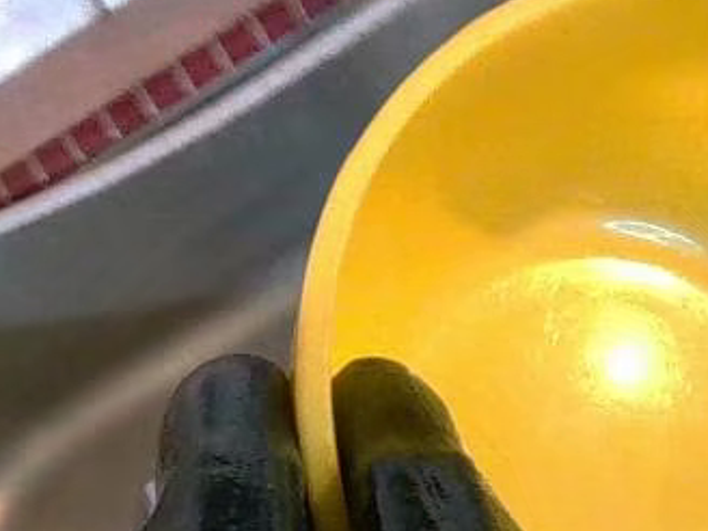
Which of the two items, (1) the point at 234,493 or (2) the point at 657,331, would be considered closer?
(1) the point at 234,493

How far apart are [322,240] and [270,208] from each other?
1.164 feet

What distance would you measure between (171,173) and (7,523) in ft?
0.69

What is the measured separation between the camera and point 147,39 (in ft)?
1.33

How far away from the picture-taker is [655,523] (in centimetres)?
13.8

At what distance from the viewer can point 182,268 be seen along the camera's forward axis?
17.47 inches

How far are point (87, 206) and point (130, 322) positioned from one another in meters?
0.09

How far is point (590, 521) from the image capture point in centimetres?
13.5

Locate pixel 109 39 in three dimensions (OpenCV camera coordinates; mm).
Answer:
(-118, -108, 415)

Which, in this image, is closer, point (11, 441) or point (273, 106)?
point (273, 106)

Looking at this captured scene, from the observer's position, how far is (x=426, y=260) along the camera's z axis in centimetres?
13.1

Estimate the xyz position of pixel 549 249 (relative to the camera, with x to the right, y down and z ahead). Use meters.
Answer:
(0.030, -0.002, 0.143)

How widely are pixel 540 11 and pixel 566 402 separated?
62 mm

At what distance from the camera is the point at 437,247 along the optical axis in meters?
0.13

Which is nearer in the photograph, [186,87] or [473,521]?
[473,521]

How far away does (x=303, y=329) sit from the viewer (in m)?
0.09

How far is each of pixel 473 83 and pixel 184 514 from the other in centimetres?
6.3

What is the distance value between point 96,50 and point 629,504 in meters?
0.35

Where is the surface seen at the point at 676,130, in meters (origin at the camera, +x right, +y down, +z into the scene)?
(0.047, -0.019, 0.137)

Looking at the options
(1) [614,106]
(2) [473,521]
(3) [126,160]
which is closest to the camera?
(2) [473,521]

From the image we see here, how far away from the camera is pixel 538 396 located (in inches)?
5.46

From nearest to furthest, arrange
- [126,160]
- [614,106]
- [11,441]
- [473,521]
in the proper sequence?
1. [473,521]
2. [614,106]
3. [126,160]
4. [11,441]

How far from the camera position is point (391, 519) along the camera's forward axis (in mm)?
69
